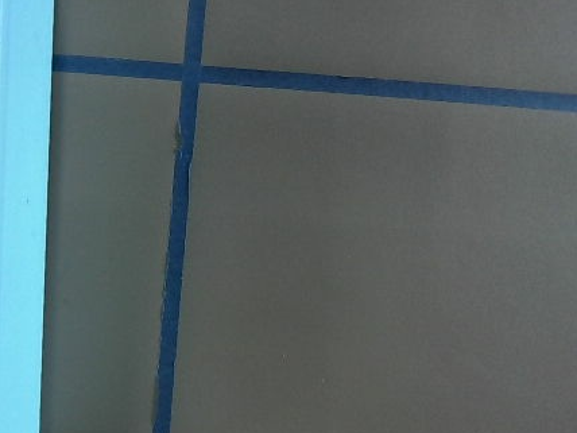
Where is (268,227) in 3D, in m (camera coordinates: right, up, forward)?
(-0.012, -0.006, 0.369)

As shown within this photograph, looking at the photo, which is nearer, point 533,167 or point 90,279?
point 90,279

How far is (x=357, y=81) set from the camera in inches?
14.83

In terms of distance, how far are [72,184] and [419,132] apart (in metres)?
0.207

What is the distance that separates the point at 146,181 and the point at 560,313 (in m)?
0.257

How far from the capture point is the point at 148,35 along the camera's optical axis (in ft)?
1.206

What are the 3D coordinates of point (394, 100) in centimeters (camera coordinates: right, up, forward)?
(6.2, 6.8, 37.8)

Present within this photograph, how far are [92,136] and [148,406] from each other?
0.163 meters

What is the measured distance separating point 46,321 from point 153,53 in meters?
0.170

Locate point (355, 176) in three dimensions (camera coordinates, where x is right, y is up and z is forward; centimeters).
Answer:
(3.9, 2.4, 37.4)

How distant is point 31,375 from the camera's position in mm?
331

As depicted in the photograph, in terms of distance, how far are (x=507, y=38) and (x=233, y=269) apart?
0.694ft

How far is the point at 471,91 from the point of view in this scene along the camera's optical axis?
38.2 cm

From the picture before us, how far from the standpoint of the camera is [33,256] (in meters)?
0.326

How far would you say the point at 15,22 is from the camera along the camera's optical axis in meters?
0.278

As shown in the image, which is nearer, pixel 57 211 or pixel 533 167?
pixel 57 211

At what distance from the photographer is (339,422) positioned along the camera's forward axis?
1.203 ft

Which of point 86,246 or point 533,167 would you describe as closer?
point 86,246

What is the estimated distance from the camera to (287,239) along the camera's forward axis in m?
0.369

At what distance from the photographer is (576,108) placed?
0.387 meters

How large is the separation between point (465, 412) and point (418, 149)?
158mm
